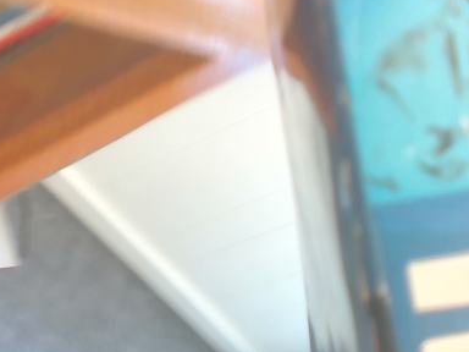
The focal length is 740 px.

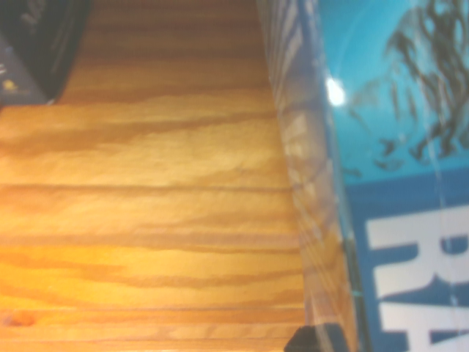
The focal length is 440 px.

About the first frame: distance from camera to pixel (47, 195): 1.86m.
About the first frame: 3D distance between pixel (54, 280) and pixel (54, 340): 0.15m.
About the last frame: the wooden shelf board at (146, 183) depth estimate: 0.18m.
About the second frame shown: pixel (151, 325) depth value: 0.16m.
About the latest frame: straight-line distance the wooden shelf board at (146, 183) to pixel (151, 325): 0.05m.
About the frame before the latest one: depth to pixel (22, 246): 1.71m.
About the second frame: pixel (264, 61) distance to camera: 0.21m.
